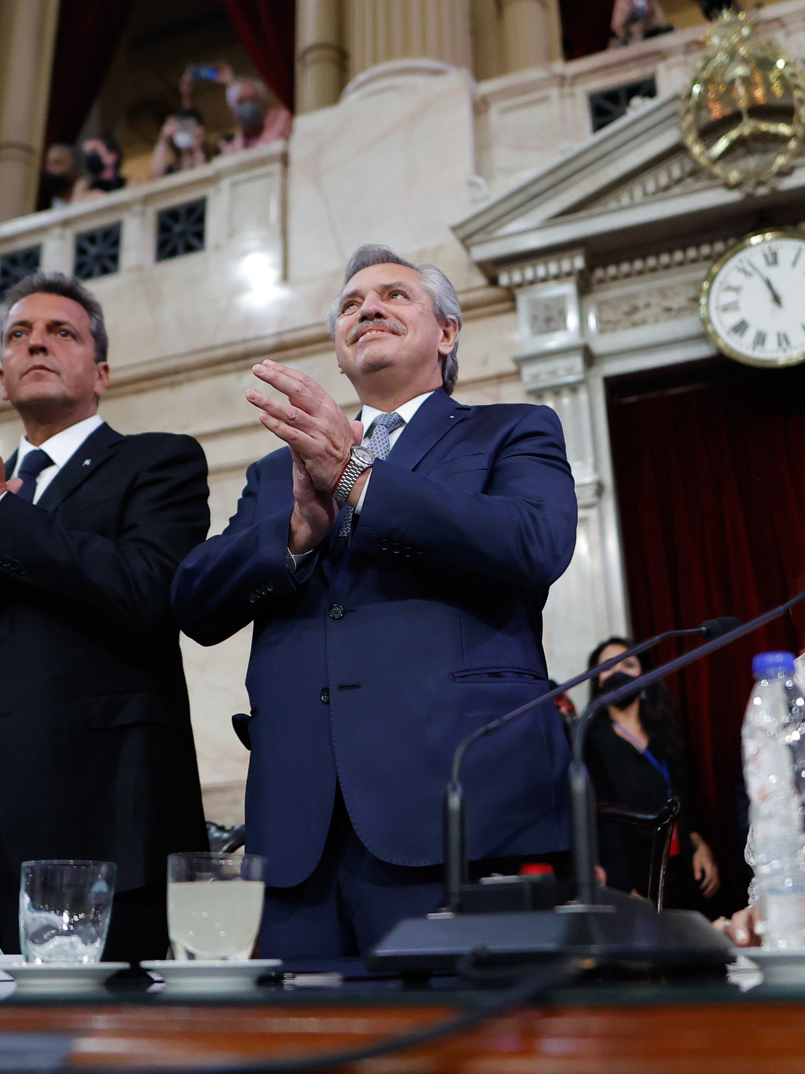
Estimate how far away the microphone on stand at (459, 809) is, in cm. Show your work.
Edge pixels: (731, 616), (443, 906)
Actual size ≈ 33.7 cm
Apparent size = √((731 - 443)² + (906 - 616)²) = 409 px
Focal length ≈ 1160 px
Distance = focal length × actual size / apparent size = 1160 × 33.7 / 409 = 95.6 cm
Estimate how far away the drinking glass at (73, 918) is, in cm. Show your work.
Edge pixels: (67, 860), (67, 962)
Actual size ≈ 9.9 cm
Apparent size = 962 - 860 = 102 px
Distance = focal length × actual size / apparent size = 1160 × 9.9 / 102 = 112.6 cm
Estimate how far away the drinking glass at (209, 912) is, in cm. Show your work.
Edge pixels: (215, 852), (215, 959)
Actual size ≈ 9.8 cm
Apparent size = 959 - 852 = 107 px
Distance = focal length × actual size / apparent size = 1160 × 9.8 / 107 = 106.2 cm
